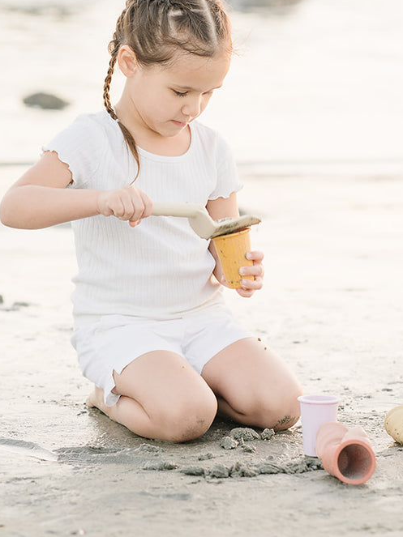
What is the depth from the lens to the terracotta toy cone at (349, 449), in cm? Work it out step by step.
Opposite edges: (344, 425), (344, 482)
Actual span across the line of sight ≈ 13.4 cm
Span in pixels = 482 - 425 = 57 px
Focal length ≈ 1270 px
Depth = focal length * actual span / span in pixels = 1270 * 13.4 / 57 = 298.6 cm
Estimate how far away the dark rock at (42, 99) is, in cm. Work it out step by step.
Opposite edges: (23, 97), (68, 105)
Actual span across the line of sight ≈ 30.1 cm
Span in pixels = sqrt((68 - 23)^2 + (105 - 97)^2) = 46 px
Depth = focal length * actual span / span in pixels = 1270 * 30.1 / 46 = 831.0 cm
